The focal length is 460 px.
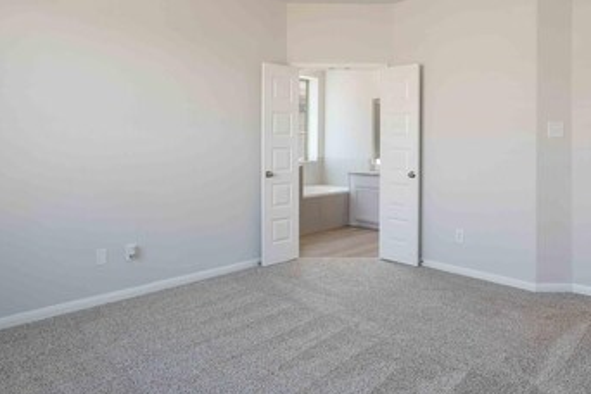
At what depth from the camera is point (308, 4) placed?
4709 millimetres

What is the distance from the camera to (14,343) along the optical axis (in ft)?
10.3

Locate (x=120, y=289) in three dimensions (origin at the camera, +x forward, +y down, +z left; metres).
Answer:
(3.90, 0.71, 1.37)

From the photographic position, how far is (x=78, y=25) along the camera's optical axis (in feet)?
11.3

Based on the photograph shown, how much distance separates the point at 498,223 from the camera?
404 cm

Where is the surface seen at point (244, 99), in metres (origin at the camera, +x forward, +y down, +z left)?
(4.50, -0.97, 0.48)

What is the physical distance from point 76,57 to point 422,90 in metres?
3.07

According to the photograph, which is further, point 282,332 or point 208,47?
point 208,47

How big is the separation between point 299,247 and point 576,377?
11.2 feet

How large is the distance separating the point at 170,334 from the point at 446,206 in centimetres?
270

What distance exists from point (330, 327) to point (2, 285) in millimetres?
2214

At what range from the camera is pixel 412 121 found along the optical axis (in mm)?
4518

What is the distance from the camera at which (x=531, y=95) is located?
12.1 feet

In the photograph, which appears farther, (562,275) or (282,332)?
(562,275)

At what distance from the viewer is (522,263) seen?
3905 mm

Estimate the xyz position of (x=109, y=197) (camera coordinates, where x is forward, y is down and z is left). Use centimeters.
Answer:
(376, -2, 143)

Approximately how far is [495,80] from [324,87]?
13.4ft

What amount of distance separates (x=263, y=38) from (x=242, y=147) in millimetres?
1126

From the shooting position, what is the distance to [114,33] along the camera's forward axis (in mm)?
3614

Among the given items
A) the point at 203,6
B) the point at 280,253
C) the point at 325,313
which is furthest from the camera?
the point at 280,253

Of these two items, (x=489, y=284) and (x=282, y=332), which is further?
(x=489, y=284)

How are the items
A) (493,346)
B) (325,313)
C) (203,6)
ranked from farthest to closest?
1. (203,6)
2. (325,313)
3. (493,346)

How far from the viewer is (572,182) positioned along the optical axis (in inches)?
145
